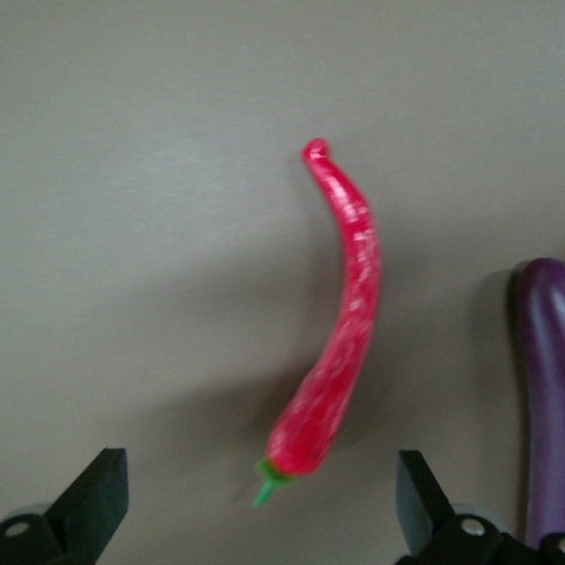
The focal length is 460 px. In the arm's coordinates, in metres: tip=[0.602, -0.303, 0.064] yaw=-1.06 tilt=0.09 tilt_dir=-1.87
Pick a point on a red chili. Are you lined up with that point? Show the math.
Red chili: pixel (305, 430)
Going straight down, the gripper lands at: (263, 388)
Offset right in the picture ≈ 0.019 m
Offset up in the picture ≈ -0.009 m
Picture right, in the arm's axes = (cos(yaw), sin(yaw)) = (cos(-1.06), sin(-1.06)) = (0.489, -0.872)
Picture up, in the arm's axes = (-sin(yaw), cos(yaw)) = (0.872, 0.489)
Move = offset right × picture right + offset up × picture up = 0.019 × (0.489, -0.872) + (-0.009) × (0.872, 0.489) = (0.001, -0.021) m
Goal = tip + move = (0.602, -0.303) + (0.001, -0.021) = (0.603, -0.324) m
Distance to move = √(0.001² + (-0.021)²) = 0.021 m
Lined up (within 0.02 m)? 0.021 ≥ 0.02, so no
